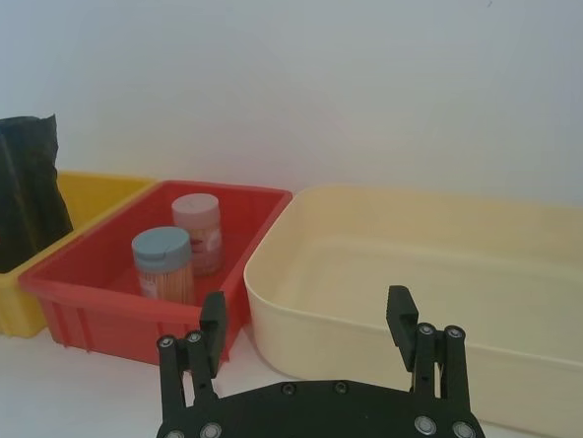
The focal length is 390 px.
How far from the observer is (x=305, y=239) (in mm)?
479

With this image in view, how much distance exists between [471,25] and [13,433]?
1.796 feet

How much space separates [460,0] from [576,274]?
315mm

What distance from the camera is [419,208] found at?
1.536 ft

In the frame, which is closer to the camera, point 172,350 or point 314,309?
point 172,350

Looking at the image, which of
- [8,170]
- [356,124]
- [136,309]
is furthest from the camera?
[356,124]

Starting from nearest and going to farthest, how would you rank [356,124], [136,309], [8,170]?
1. [136,309]
2. [8,170]
3. [356,124]

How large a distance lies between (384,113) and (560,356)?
0.309 m

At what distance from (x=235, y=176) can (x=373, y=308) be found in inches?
11.51

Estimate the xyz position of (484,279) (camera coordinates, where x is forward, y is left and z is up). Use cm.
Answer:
(42.6, -21.2, -6.7)

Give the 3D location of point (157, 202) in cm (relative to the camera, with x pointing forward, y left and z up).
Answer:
(48.4, 16.9, 2.1)

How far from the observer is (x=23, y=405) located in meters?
0.298

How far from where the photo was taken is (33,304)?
0.338 meters

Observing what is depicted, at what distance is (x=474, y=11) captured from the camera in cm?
39.8

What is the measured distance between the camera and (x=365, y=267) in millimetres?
451

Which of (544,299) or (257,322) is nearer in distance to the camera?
(257,322)

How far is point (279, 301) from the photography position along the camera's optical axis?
398mm

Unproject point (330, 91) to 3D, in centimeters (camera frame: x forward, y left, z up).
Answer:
(48.3, -4.9, 16.0)

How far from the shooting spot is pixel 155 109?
569 millimetres

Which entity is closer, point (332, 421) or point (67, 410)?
point (332, 421)

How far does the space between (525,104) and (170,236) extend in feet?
1.314

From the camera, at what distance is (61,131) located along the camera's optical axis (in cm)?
62.2

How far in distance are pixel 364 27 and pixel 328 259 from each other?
10.71 inches
